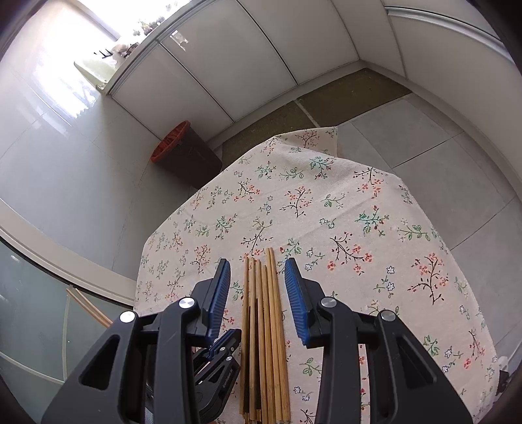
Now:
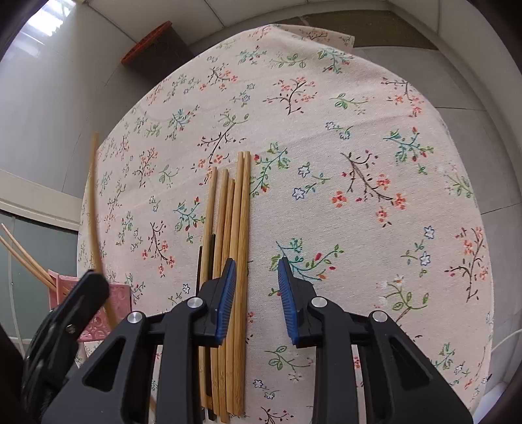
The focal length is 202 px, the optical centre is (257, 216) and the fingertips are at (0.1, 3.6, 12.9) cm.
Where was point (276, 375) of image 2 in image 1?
[308, 380]
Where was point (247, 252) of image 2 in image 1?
[280, 306]
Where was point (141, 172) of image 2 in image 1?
[198, 262]
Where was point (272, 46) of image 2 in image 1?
[279, 161]
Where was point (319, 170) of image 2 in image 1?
[318, 251]
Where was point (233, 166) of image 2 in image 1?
[265, 256]
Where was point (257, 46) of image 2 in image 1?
[268, 161]
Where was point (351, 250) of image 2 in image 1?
[342, 293]
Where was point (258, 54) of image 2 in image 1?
[271, 169]
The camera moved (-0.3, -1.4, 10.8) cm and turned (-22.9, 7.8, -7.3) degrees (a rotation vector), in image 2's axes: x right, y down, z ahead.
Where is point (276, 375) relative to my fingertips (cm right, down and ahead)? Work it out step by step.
In image 1: (308, 380)
Lens distortion: too large to triangulate
Estimated depth ≈ 11.8 cm
Right of the camera ≈ 1.5 cm
Down from the camera ≈ 12.2 cm
Offset = (right, down, depth) - fingertips = (1.5, 12.2, 11.8) - (0.1, 3.6, 12.9) = (1.4, 8.6, -1.1) cm
Is that point where the fingertips would close? no
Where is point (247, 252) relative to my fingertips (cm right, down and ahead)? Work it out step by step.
In image 1: (280, 306)
Lens distortion: too large to triangulate
Estimated depth ≈ 15.0 cm
Right of the camera = (x - centre x) * depth / focal length = (247 - 257) * 15.0 / 202 = -0.7 cm
Down from the camera = (y - centre y) * depth / focal length = (252 - 216) * 15.0 / 202 = 2.7 cm
Offset = (right, down, depth) - fingertips = (-0.7, 2.7, 15.0) - (0.1, 3.6, 12.9) = (-0.8, -0.9, 2.1) cm
Is that point where the fingertips would close? no
